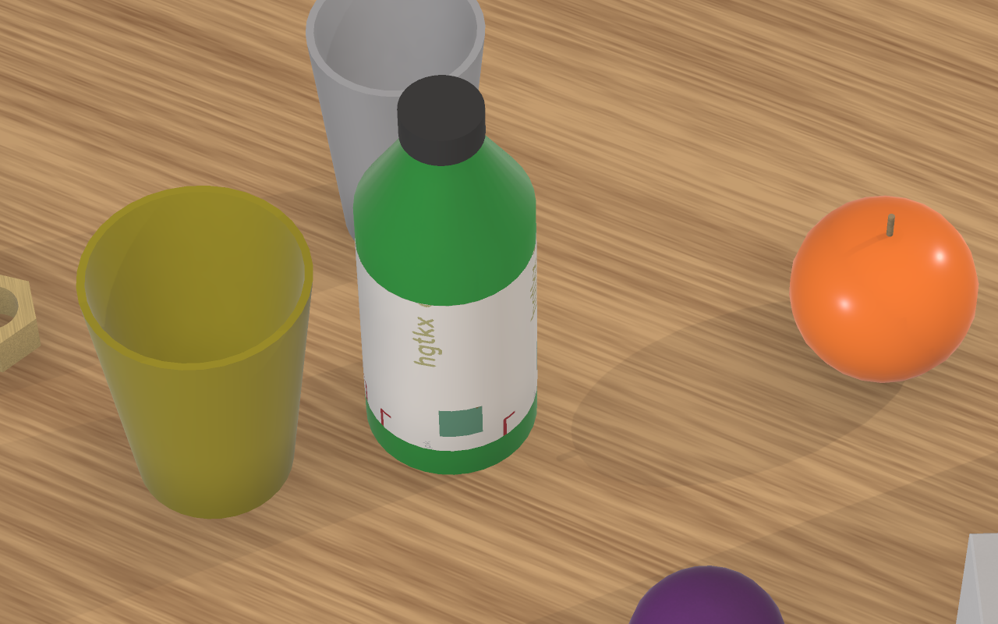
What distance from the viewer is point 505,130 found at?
149.9 cm

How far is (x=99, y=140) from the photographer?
1498mm

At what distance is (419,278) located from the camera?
4.283 feet

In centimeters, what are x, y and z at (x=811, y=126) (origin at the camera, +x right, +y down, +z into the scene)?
(12.4, -7.4, 149.8)

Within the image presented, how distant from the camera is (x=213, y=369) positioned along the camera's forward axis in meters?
1.29

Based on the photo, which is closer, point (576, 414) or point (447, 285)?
point (447, 285)

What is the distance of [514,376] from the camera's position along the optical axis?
1.36 meters

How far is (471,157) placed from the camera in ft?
4.23

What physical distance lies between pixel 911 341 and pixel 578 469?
0.431 feet

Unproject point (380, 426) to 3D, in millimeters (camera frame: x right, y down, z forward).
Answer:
(-44, 42, 1394)

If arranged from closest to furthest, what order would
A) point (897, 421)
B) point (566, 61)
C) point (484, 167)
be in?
point (484, 167) < point (897, 421) < point (566, 61)

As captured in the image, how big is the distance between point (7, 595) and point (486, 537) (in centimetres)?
17.5

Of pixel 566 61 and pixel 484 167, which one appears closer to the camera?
pixel 484 167

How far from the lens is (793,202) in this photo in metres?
1.47

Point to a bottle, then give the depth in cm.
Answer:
[447, 286], 130.7 cm

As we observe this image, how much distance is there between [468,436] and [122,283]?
0.14 metres

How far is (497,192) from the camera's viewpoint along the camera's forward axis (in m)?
1.30

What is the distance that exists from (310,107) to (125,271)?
0.591ft
